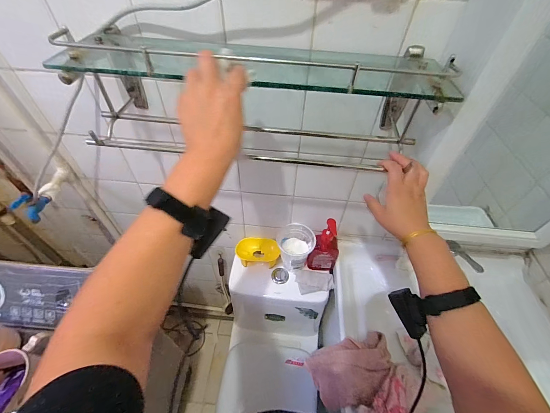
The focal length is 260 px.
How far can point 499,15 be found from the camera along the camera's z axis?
0.339 m

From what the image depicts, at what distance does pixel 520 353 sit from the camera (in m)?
0.788

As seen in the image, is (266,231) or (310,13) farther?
(266,231)

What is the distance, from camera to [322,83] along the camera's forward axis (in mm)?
509

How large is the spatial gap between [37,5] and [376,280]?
1054 millimetres

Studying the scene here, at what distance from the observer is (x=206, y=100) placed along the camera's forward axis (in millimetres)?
316

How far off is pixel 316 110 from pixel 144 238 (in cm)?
43.6

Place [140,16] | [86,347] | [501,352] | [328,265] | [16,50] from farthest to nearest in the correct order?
[328,265], [16,50], [140,16], [501,352], [86,347]

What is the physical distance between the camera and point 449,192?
4.243 feet

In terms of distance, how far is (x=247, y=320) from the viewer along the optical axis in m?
1.103

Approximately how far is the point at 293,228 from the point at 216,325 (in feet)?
3.286

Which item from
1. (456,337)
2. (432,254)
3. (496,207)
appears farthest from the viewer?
(496,207)

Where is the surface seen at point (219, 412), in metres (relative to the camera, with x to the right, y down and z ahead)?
(-0.186, 0.691, 0.880)

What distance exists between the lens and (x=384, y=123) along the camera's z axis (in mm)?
557

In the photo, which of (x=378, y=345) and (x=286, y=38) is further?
(x=378, y=345)

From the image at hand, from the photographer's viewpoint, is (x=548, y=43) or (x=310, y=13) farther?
(x=548, y=43)

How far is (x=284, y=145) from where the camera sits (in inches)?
24.93

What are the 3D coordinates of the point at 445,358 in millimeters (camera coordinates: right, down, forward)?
(233, 208, 358)

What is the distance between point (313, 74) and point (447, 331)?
1.568 ft

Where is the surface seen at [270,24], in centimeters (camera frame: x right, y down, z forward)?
(-0.8, -31.4, 45.2)

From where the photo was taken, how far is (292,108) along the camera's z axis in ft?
1.832

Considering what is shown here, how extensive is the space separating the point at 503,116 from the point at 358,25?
2.954 feet

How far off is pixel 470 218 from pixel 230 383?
1.122 metres
